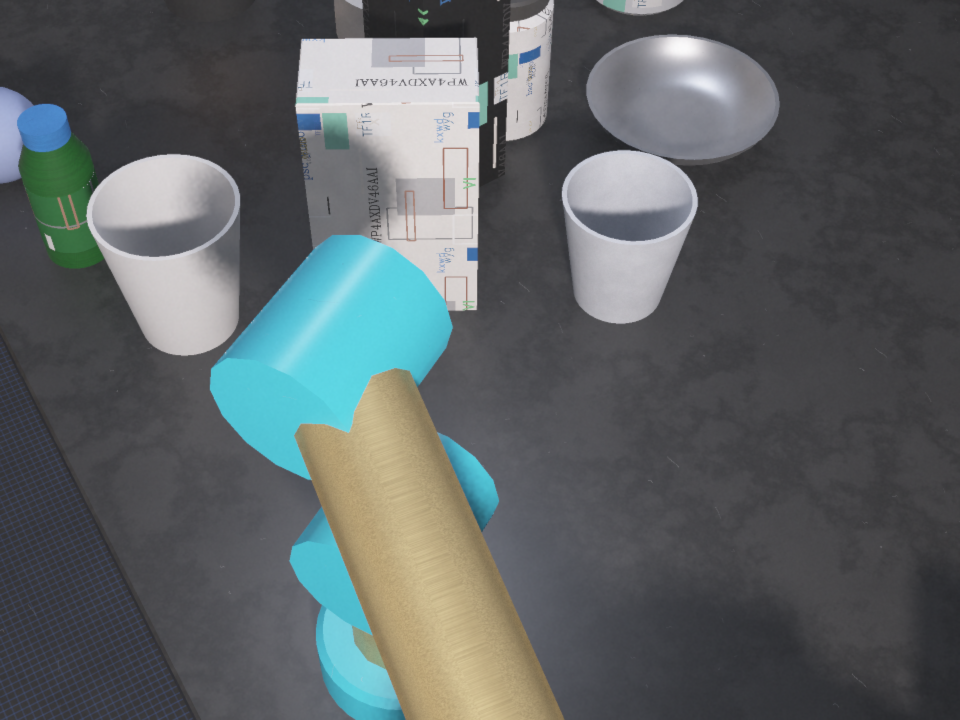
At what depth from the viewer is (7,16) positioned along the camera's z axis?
3.529 feet

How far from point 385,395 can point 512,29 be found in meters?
0.461

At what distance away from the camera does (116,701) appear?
1462mm

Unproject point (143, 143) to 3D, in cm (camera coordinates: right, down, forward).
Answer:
(-24.6, -15.8, 98.2)

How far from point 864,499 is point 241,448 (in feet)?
1.221

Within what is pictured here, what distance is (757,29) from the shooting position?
3.529 feet

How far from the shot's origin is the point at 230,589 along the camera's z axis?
2.459 feet

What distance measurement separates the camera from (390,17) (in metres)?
0.847

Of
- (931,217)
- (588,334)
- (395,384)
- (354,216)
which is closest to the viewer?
(395,384)

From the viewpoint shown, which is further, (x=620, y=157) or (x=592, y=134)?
(x=592, y=134)

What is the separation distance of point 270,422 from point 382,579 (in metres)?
0.085

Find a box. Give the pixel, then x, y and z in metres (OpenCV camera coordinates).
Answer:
(395, 150), at (-0.049, -0.120, 0.773)

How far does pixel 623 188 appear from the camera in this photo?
0.871 m

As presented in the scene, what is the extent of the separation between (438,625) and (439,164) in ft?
1.218

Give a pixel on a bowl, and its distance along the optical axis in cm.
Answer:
[682, 98], 101.5 cm

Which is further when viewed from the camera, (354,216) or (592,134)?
(592,134)

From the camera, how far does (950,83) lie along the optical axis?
1.036m

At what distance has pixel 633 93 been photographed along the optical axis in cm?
101.4

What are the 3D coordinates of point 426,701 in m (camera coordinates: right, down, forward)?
(-0.019, 0.119, 0.470)
